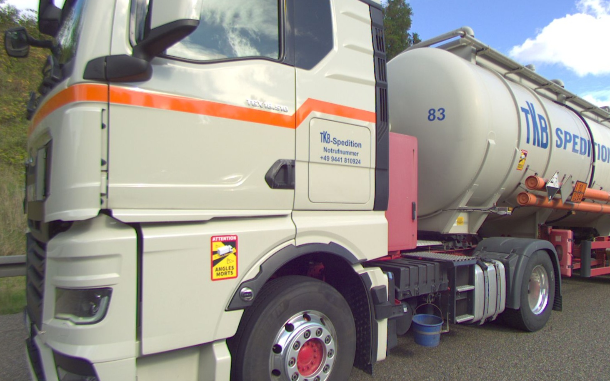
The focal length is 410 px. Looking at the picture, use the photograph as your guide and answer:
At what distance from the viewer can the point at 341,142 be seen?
9.82ft

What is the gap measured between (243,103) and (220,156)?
1.16ft

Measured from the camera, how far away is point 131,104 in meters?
2.19

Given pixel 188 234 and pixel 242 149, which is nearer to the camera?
pixel 188 234

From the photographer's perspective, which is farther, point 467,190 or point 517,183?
point 517,183

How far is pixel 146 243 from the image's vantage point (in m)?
2.18

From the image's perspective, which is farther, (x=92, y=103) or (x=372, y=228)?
(x=372, y=228)

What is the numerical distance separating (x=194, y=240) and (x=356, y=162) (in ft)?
4.44

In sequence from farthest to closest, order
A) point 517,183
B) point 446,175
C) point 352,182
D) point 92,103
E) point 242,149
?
point 517,183 → point 446,175 → point 352,182 → point 242,149 → point 92,103

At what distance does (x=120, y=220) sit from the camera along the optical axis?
219 cm

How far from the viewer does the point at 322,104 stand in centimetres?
291

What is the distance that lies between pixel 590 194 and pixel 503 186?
2043 mm

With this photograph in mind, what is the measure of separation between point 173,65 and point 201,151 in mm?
463

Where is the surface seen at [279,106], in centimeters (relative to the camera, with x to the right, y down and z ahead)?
(-16, -52, 269)

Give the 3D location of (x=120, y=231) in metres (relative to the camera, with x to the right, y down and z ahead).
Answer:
(-0.94, 0.20, 2.15)

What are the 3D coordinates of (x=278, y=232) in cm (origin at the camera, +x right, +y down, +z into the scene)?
(-17, 26, 263)

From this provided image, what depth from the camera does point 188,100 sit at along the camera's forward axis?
91.9 inches

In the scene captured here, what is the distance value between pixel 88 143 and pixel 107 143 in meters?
0.09

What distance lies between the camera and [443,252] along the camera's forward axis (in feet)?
16.4

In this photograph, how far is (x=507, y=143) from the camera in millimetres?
4855

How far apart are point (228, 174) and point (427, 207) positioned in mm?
3237

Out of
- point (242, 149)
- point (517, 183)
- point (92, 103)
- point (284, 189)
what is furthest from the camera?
point (517, 183)

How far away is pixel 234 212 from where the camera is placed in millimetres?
2474
